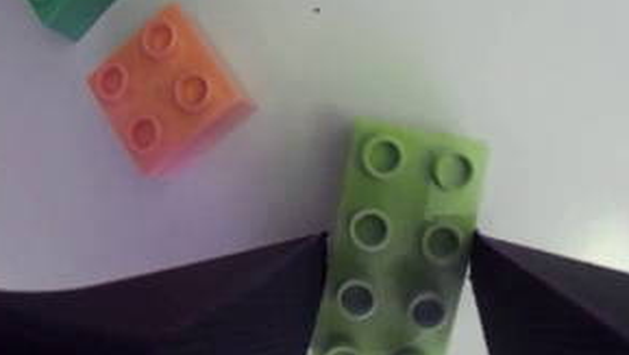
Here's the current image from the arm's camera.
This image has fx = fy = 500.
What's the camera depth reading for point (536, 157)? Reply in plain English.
The photo places point (536, 157) at a depth of 0.123m.

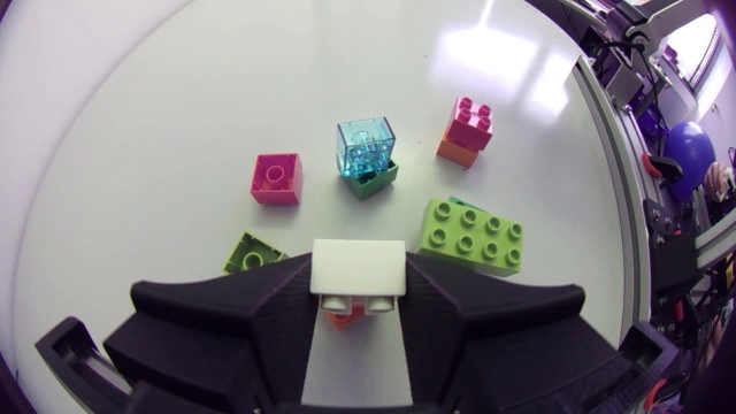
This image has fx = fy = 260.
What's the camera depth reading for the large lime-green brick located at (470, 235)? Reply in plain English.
The photo places the large lime-green brick located at (470, 235) at a depth of 0.130m.

